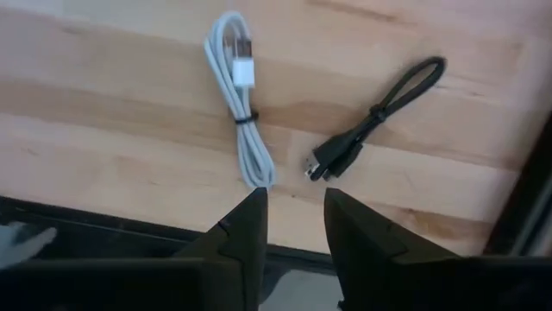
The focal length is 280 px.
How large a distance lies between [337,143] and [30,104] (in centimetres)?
22.2

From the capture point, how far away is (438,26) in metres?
0.18

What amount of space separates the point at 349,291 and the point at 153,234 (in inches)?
7.44

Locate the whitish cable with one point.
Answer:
(240,104)

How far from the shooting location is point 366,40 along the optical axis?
18.4 cm

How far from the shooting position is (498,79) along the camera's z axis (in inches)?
7.51

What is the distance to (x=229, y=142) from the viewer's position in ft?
0.68

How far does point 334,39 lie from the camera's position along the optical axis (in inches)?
7.25

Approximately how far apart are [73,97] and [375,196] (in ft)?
0.77

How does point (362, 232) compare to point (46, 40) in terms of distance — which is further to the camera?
point (46, 40)

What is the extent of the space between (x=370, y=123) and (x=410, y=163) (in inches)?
1.89

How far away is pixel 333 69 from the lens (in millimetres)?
190

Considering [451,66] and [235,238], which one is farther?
[451,66]

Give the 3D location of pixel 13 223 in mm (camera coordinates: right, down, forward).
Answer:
(-208, 54, 221)

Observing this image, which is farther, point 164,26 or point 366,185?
point 366,185

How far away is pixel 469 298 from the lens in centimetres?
4.0

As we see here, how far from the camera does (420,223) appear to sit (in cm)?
22.5

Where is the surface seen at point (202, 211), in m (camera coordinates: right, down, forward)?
(-0.058, 0.044, 0.223)
